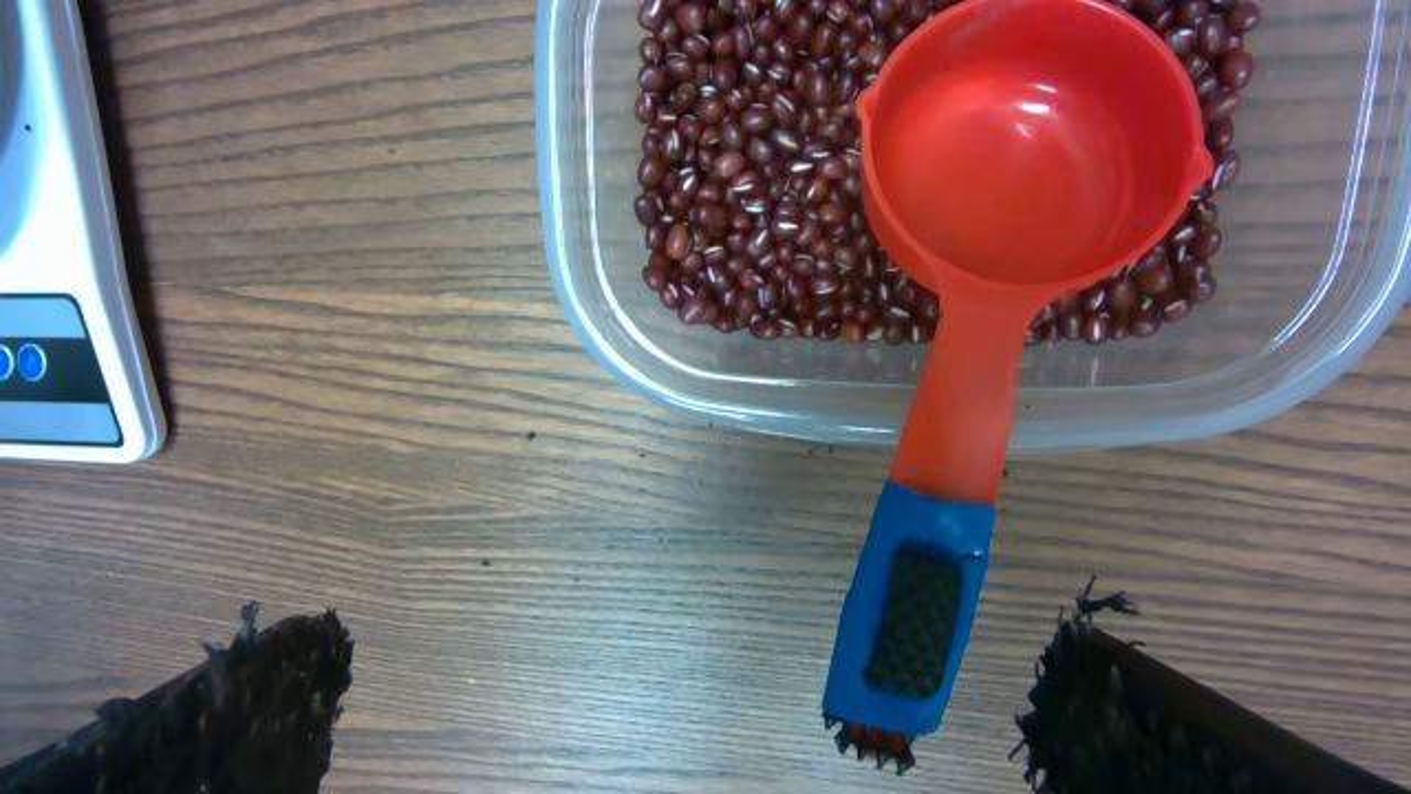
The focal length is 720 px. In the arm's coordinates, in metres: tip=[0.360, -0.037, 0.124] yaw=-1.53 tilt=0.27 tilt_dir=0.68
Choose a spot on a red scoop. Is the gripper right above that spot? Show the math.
Red scoop: at (1037, 155)
Going straight down, the gripper lands at: (772, 419)
Gap right in the image ~ 0.060 m
Gap up in the image ~ 0.074 m
Image right, in the arm's axes = (cos(yaw), sin(yaw)) = (cos(-1.53), sin(-1.53)) = (0.041, -0.999)
Image up, in the arm's axes = (-sin(yaw), cos(yaw)) = (0.999, 0.041)
Move = gap right * image right + gap up * image up = 0.060 * (0.041, -0.999) + 0.074 * (0.999, 0.041) = (0.076, -0.057) m
Target = tip + move = (0.360, -0.037) + (0.076, -0.057) = (0.436, -0.094) m
Length of the move = sqrt(0.076**2 + (-0.057)**2) = 0.095 m
Lined up (within 0.02 m)? 0.095 >= 0.02, so no
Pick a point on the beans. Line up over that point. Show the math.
Beans: at (728, 177)
Going straight down, the gripper lands at: (772, 419)
Gap right in the image ~ -0.010 m
Gap up in the image ~ 0.069 m
Image right, in the arm's axes = (cos(yaw), sin(yaw)) = (cos(-1.53), sin(-1.53)) = (0.041, -0.999)
Image up, in the arm's axes = (-sin(yaw), cos(yaw)) = (0.999, 0.041)
Move = gap right * image right + gap up * image up = -0.010 * (0.041, -0.999) + 0.069 * (0.999, 0.041) = (0.069, 0.013) m
Target = tip + move = (0.360, -0.037) + (0.069, 0.013) = (0.429, -0.024) m
Length of the move = sqrt(0.069**2 + 0.013**2) = 0.070 m
Already lined up (within 0.02 m)? 0.070 >= 0.02, so no
